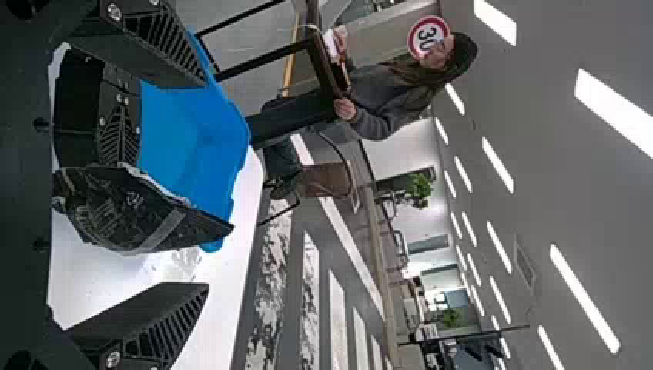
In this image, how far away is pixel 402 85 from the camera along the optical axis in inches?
62.76

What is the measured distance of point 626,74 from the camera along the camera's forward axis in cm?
238.7

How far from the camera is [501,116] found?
5.127 meters

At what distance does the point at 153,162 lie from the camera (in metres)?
0.513

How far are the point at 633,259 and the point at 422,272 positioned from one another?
7156mm

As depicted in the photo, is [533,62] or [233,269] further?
[533,62]

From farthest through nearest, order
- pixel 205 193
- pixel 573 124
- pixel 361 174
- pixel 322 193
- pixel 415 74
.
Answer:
pixel 361 174, pixel 573 124, pixel 322 193, pixel 415 74, pixel 205 193

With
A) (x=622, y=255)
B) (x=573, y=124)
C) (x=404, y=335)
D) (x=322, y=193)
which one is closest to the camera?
(x=322, y=193)

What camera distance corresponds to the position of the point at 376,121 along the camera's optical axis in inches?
59.49

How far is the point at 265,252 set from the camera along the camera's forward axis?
250.3cm

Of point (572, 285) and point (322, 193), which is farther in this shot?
point (572, 285)

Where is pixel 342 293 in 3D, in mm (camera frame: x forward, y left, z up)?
(4249, -139, -1401)

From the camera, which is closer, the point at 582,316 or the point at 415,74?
the point at 415,74

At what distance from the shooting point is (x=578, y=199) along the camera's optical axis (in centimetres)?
347.2

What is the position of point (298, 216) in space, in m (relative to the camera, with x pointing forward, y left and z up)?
(3.421, 0.344, -0.338)

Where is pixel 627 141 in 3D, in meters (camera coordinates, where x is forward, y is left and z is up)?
(2.547, -2.272, 0.326)

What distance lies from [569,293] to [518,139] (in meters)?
2.133

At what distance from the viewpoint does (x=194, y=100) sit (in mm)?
635

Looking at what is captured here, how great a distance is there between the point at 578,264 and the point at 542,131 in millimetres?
1578

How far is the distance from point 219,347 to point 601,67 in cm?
335.9

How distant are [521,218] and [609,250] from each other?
221.0cm

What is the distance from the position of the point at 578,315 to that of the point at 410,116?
420.5cm

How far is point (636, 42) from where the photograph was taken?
225.5 centimetres
